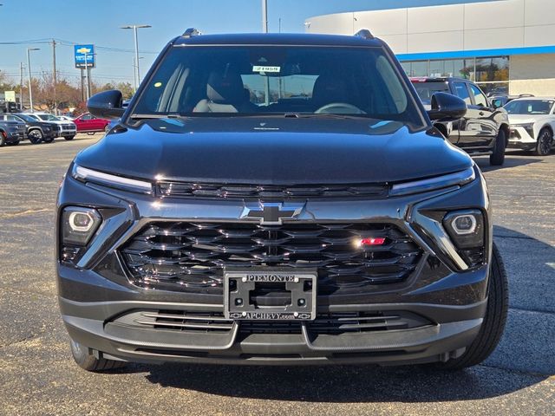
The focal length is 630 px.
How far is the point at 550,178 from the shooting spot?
12.1 meters

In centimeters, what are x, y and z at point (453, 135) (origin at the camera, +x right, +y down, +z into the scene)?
(328, -135, 1168)

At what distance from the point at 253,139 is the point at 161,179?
0.52m

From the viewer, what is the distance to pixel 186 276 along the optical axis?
2.50 metres

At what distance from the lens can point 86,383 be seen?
313 cm

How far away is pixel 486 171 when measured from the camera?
44.1ft

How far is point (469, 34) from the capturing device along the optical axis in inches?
1390

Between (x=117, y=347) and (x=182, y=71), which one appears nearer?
(x=117, y=347)

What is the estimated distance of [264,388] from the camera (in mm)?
3055

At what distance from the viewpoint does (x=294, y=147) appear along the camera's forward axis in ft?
9.00

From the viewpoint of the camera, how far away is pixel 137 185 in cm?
255

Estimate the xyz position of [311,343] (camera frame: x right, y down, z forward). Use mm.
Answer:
(134, 533, 2465)

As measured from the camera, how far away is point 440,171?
2.64 meters

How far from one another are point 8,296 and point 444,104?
134 inches

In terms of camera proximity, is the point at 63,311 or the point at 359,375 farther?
the point at 359,375

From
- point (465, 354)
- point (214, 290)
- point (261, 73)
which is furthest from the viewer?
point (261, 73)

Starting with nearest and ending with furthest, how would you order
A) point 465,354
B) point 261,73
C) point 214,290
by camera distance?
point 214,290 < point 465,354 < point 261,73

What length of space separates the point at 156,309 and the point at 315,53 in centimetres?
231

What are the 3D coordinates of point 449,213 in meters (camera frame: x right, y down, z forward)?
(0.70, 0.02, 2.54)

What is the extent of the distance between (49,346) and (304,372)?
4.99ft

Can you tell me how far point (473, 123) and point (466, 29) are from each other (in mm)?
25363

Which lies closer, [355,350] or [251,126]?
[355,350]

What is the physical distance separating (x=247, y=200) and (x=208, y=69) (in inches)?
72.4
